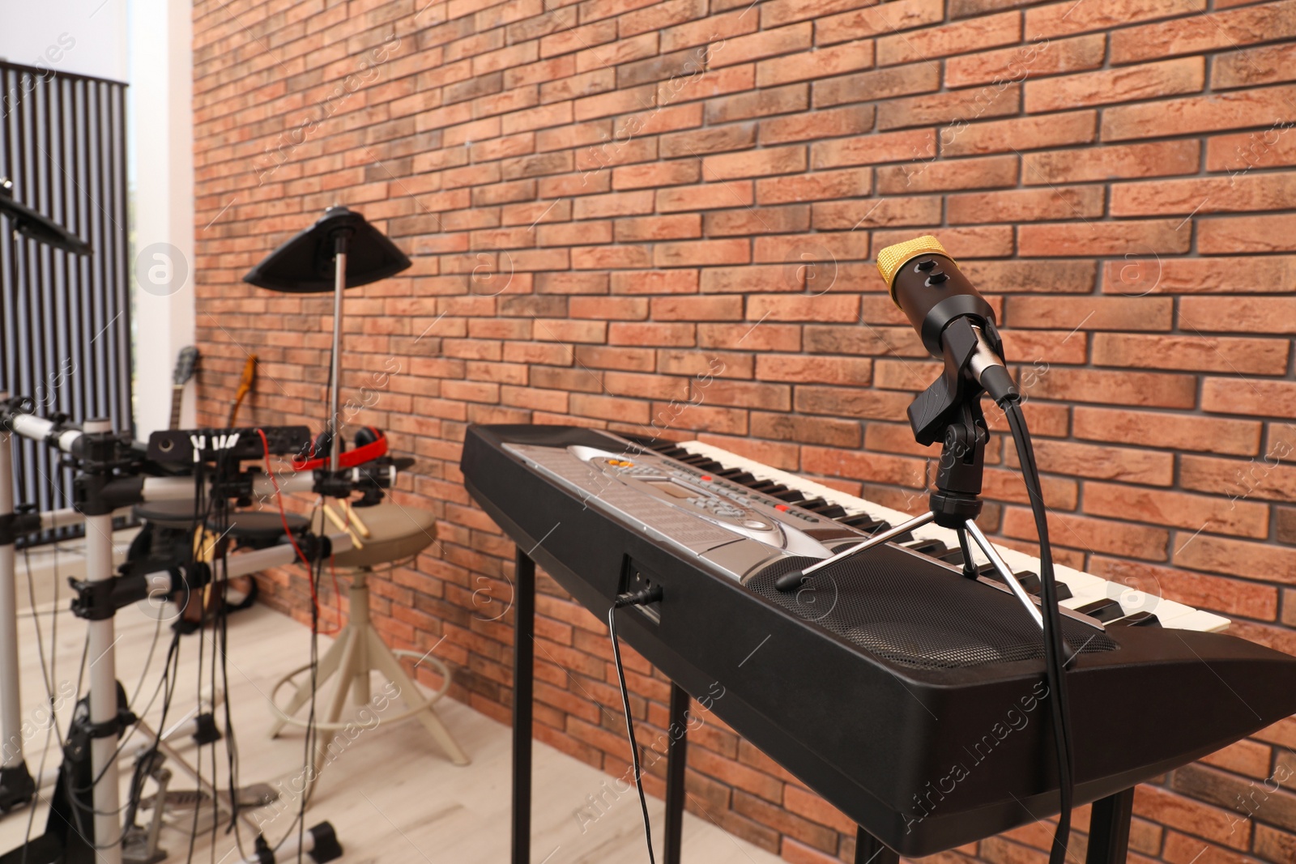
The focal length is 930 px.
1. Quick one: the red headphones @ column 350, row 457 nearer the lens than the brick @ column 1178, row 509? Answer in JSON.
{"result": false}
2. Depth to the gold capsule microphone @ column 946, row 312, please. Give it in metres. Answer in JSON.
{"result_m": 0.661}
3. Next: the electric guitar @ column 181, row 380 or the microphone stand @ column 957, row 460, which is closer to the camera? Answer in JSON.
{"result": "microphone stand"}
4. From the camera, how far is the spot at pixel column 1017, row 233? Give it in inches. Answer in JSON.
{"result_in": 53.5}
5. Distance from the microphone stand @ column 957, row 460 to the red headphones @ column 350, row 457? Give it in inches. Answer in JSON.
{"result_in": 47.9}
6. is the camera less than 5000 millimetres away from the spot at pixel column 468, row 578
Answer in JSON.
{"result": true}
